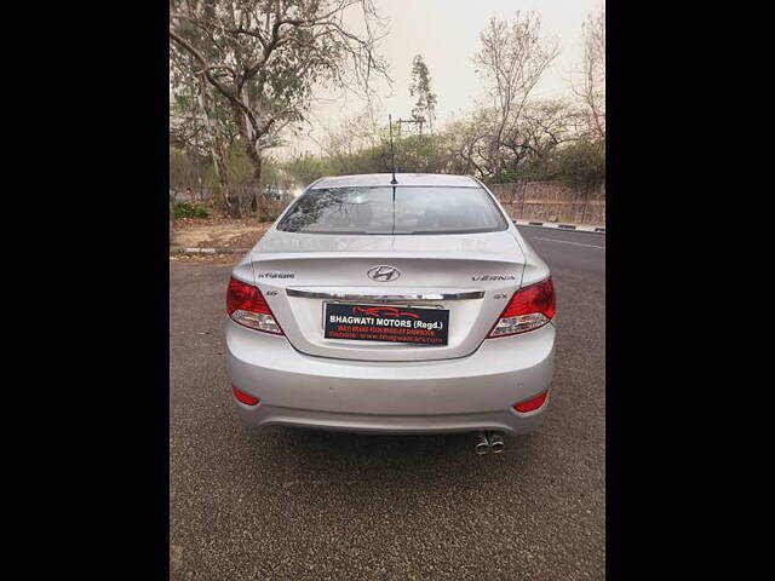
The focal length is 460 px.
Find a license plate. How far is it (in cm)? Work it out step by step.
Pixel: (386, 323)
Edge pixels: (323, 320), (448, 327)
Apparent span = sqrt((448 - 323)^2 + (327 - 320)^2) = 125 px
Actual span: about 59.9 cm
Depth = focal length * actual span / apparent span = 460 * 59.9 / 125 = 220.4 cm
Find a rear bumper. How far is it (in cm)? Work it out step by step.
Pixel: (391, 385)
Edge pixels: (231, 380), (546, 387)
Apparent span = sqrt((546 - 231)^2 + (387 - 380)^2) = 315 px
Actual span: about 151.2 cm
Depth = focal length * actual span / apparent span = 460 * 151.2 / 315 = 220.8 cm
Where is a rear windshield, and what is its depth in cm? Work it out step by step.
Pixel: (394, 211)
Edge pixels: (285, 216), (498, 211)
Apparent span = sqrt((498 - 285)^2 + (216 - 211)^2) = 213 px
Actual span: about 140.8 cm
Depth = focal length * actual span / apparent span = 460 * 140.8 / 213 = 304.1 cm
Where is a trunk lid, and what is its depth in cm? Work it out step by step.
Pixel: (418, 285)
Edge pixels: (244, 275), (517, 287)
Apparent span = sqrt((517 - 244)^2 + (287 - 275)^2) = 273 px
Actual span: about 133.4 cm
Depth = focal length * actual span / apparent span = 460 * 133.4 / 273 = 224.8 cm
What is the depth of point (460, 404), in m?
2.19
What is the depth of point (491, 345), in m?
2.22
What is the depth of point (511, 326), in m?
2.24
